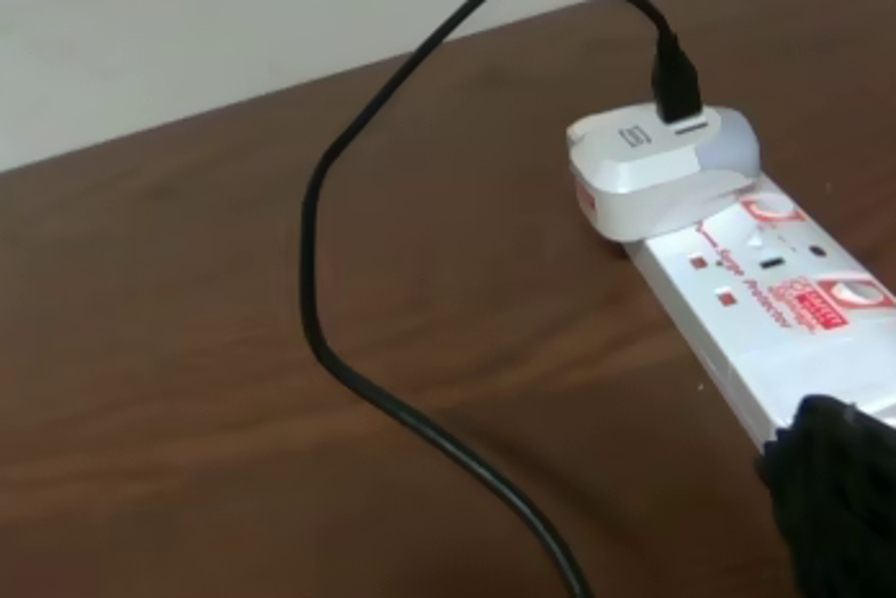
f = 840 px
What is the projected distance from the fingertips to the white adapter seen at column 796, row 328 along the approach direction? (in cm) No need to be exact. 15 cm
For the white adapter seen at column 796, row 328, what's the left/right correction for the gripper? (in cm) No need to be exact. 15 cm to the right
